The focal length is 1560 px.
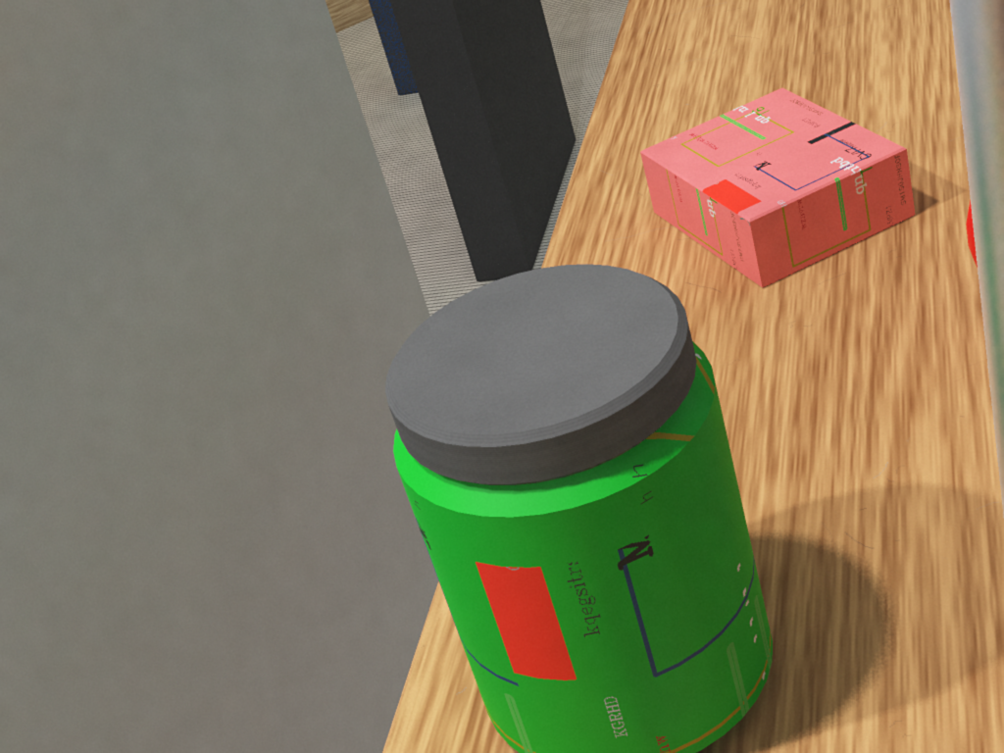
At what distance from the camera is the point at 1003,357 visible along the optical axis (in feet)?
1.204

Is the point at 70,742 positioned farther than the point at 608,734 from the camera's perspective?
Yes

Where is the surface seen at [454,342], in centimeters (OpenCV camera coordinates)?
(-1.2, -0.8, 39.0)

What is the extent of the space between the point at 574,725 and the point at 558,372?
95 millimetres

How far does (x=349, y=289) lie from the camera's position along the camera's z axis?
3.988ft

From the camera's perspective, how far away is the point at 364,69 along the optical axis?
349.8 cm

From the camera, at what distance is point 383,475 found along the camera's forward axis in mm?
1246

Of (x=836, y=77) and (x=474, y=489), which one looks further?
(x=836, y=77)

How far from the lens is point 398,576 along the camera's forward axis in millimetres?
1255

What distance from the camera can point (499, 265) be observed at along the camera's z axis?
2.532m

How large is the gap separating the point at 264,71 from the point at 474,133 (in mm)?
1309

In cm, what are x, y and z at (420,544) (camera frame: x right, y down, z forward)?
(-6.9, 14.1, 130.7)

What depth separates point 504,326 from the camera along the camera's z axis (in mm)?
390

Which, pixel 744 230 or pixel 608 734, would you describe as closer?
pixel 608 734

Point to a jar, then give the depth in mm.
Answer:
[582,512], 358 mm

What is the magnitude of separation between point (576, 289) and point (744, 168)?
233 millimetres

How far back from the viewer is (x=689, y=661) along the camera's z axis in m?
0.390

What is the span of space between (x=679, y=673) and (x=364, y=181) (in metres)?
0.920
